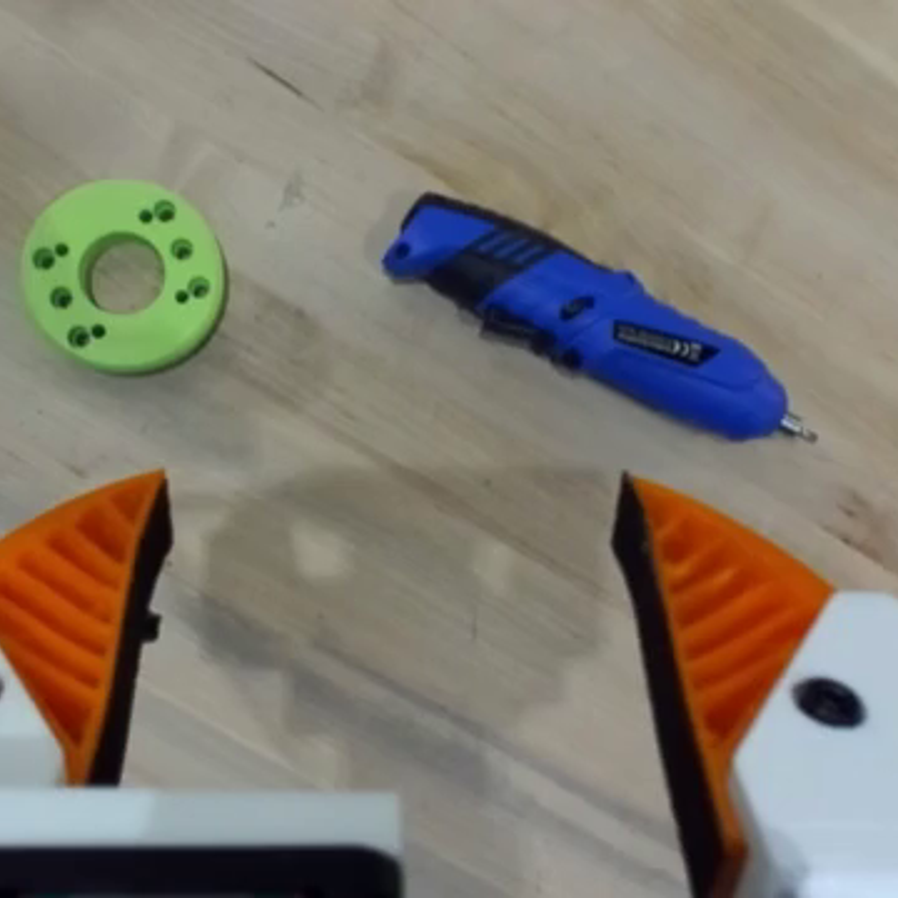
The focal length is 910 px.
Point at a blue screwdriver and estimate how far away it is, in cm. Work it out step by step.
Pixel: (599, 318)
Opposite edges: (401, 225), (792, 414)
Apparent span = √((792 - 401)² + (414 - 225)²) = 434 px
True span ≈ 20.5 cm
Depth = focal length × true span / apparent span = 910 × 20.5 / 434 = 43.0 cm
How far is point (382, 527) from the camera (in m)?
0.440
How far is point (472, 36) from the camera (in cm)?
44.5
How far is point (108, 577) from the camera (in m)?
0.134
